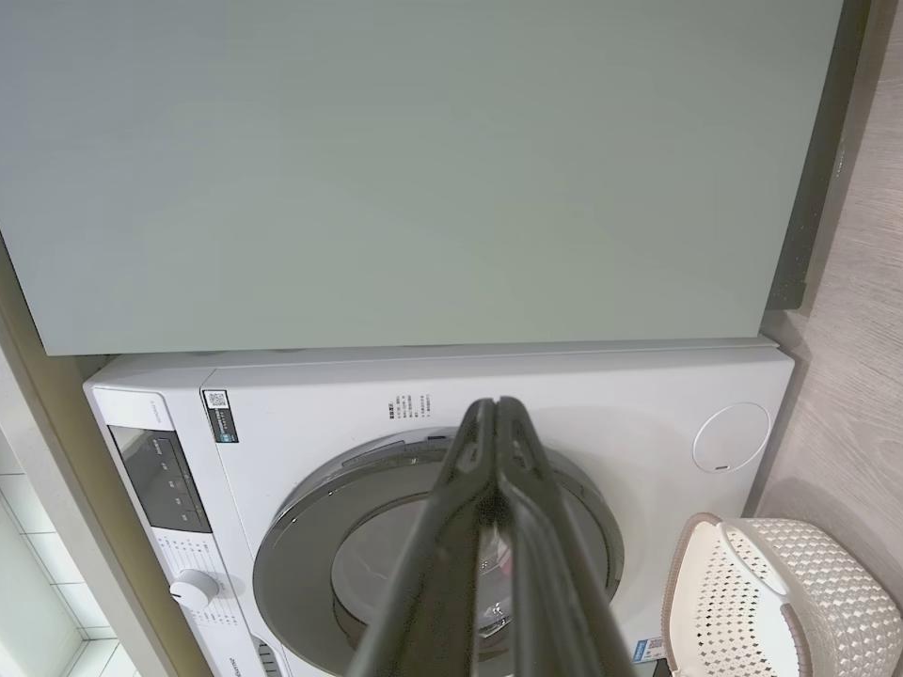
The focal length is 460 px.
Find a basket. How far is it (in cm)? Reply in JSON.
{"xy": [788, 593], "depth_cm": 46.8}
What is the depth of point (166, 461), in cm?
53.7
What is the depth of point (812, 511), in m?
0.62
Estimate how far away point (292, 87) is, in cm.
40.3
